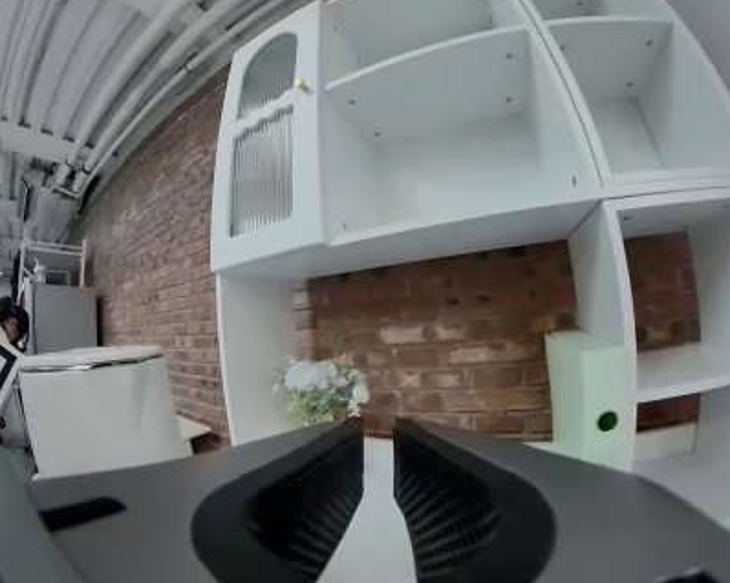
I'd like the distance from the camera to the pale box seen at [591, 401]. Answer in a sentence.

In this image, the depth of the pale box seen at [591, 401] is roughly 0.256 metres.

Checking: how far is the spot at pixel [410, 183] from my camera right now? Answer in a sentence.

In camera coordinates, the spot at pixel [410, 183] has a depth of 0.646 metres.

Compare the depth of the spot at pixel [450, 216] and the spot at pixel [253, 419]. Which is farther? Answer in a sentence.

When the spot at pixel [450, 216] and the spot at pixel [253, 419] are compared by camera distance, the farther is the spot at pixel [253, 419].

